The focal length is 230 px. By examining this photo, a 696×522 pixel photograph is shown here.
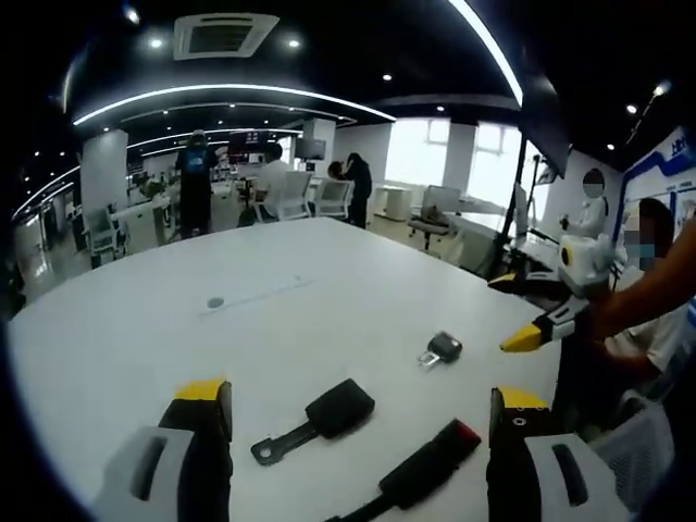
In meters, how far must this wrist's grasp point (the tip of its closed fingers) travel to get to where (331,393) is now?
0.148

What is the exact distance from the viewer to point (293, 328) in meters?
0.374

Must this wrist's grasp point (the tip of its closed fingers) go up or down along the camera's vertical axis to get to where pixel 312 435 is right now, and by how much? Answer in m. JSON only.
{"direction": "down", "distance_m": 0.118}

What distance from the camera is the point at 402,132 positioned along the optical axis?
4362 millimetres

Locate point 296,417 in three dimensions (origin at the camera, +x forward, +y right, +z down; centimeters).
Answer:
(23.1, -7.3, 16.5)

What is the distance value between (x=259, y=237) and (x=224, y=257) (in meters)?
0.196

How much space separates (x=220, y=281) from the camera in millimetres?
481

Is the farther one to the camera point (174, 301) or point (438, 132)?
point (438, 132)

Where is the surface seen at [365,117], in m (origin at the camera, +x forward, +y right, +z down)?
(4.735, 0.211, -4.004)

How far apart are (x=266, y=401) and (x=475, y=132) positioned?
4763mm

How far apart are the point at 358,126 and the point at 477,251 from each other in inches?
195.49

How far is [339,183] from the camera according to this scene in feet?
9.230

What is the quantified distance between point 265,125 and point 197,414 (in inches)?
269.72

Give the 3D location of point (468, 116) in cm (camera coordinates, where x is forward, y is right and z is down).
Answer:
(321.4, 211.2, -308.2)

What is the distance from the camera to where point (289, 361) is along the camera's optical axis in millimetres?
310

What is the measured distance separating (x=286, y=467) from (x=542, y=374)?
17.36 inches

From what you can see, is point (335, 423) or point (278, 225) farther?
point (278, 225)

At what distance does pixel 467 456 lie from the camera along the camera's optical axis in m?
0.188

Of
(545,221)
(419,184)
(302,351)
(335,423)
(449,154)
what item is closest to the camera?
(335,423)

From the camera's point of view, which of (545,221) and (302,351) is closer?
(302,351)

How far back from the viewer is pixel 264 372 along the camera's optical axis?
28.4cm

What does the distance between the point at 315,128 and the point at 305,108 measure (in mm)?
768

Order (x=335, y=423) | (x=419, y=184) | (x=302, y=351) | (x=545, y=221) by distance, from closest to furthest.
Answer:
(x=335, y=423), (x=302, y=351), (x=545, y=221), (x=419, y=184)

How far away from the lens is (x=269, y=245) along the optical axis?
716 mm

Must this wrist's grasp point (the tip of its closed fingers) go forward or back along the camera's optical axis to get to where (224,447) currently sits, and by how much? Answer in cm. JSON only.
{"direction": "back", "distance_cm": 6.1}

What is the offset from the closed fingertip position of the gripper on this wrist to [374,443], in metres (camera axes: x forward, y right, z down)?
(0.096, 0.016, 0.128)

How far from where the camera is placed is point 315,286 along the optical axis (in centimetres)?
51.2
